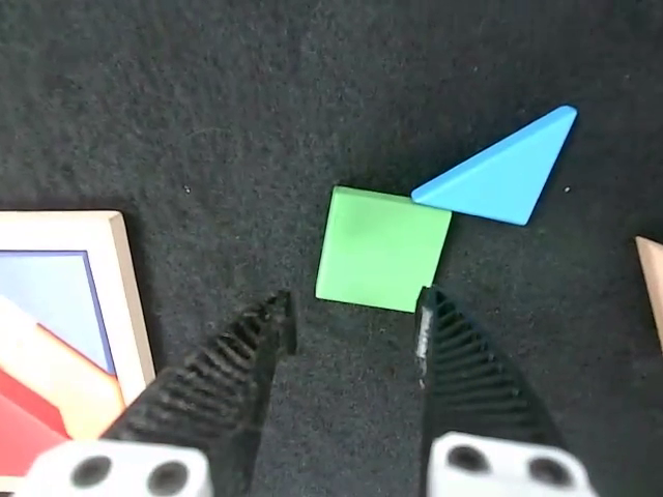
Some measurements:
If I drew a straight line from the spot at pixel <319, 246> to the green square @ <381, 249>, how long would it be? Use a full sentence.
The straight-line distance between the spot at pixel <319, 246> and the green square @ <381, 249> is 2.2 centimeters.

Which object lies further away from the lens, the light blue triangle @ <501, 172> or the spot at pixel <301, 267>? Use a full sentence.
Of the pair the light blue triangle @ <501, 172> and the spot at pixel <301, 267>, the one farther out is the spot at pixel <301, 267>.

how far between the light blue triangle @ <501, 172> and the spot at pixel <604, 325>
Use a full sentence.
The distance separating the light blue triangle @ <501, 172> and the spot at pixel <604, 325> is roughly 6.8 centimeters.

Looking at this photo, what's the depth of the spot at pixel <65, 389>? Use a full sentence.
Seen from the camera, the spot at pixel <65, 389> lies at a depth of 17.4 centimeters.

